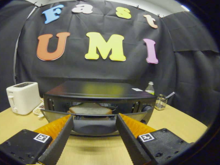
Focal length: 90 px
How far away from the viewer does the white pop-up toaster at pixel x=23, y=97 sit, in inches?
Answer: Approximately 10.1 inches
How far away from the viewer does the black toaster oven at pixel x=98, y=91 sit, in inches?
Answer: Approximately 10.2 inches
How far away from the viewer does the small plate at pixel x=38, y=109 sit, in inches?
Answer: Approximately 13.2 inches
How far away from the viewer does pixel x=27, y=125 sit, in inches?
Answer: Approximately 8.2 inches
